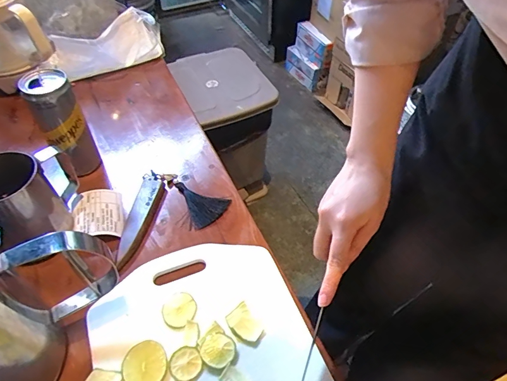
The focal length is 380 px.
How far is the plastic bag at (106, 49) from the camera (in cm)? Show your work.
Edges: (44, 64), (159, 26)
Actual size ≈ 22.2 cm
Apparent size = √((159 - 44)² + (64 - 26)²) = 121 px
Depth = focal length × actual size / apparent size = 380 × 22.2 / 121 = 69.7 cm
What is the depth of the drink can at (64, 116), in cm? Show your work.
Edges: (35, 69), (88, 174)
Actual size ≈ 15.5 cm
Apparent size = √((88 - 35)² + (174 - 69)²) = 118 px
Depth = focal length × actual size / apparent size = 380 × 15.5 / 118 = 49.9 cm
